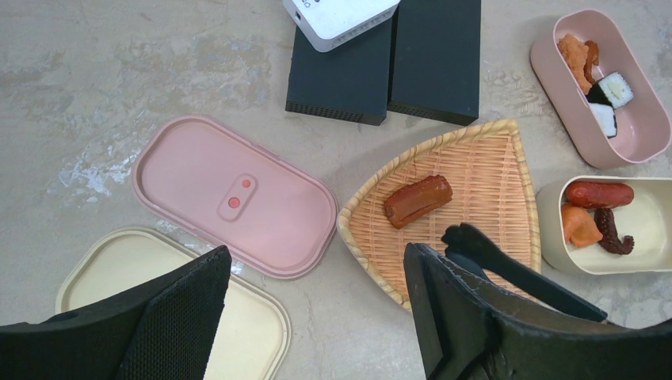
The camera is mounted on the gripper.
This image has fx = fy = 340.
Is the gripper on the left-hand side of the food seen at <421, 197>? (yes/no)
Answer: yes
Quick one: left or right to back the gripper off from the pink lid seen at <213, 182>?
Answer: right
